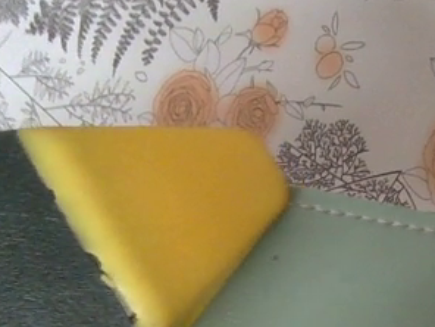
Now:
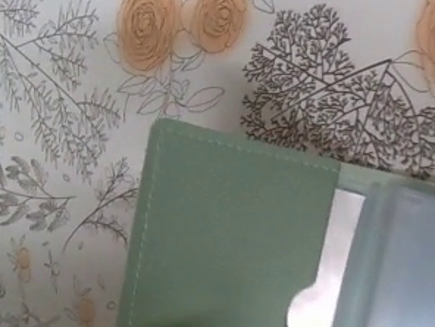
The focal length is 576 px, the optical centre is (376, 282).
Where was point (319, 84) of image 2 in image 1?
[338, 182]
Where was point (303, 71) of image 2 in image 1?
[325, 169]
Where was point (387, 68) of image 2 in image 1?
[397, 177]
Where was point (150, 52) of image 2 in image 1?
hidden
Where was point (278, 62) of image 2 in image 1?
[303, 159]
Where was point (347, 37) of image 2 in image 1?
[365, 148]
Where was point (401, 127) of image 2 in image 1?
hidden
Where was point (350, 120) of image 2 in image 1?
hidden
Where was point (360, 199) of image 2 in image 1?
moved
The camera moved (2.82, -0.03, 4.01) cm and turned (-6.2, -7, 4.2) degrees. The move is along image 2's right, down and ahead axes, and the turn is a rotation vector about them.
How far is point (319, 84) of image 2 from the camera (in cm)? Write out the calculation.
Same point in image 1: (338, 182)
Lens distortion: small
With the camera's turn undone = (338, 182) rotated by (6.2, 7, -4.2) degrees = (399, 117)
Shift in x = 399 - 319 = 80 px
Pixels from centre = 399 - 376 = 23 px
Depth = (focal length × move right - pixels from centre × move ahead) / shift = (576 × 2.82 - 23 × 4.01) / 80 = (1624.32 - 92.23) / 80 = 1532.09 / 80 = 19.2 cm
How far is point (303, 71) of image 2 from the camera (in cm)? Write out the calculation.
Same point in image 1: (325, 169)
Lens distortion: small
With the camera's turn undone = (325, 169) rotated by (6.2, 7, -4.2) degrees = (384, 105)
Shift in x = 384 - 303 = 81 px
Pixels from centre = 384 - 376 = 8 px
Depth = (focal length × move right - pixels from centre × move ahead) / shift = (576 × 2.82 - 8 × 4.01) / 81 = (1624.32 - 32.08) / 81 = 1592.24 / 81 = 19.7 cm
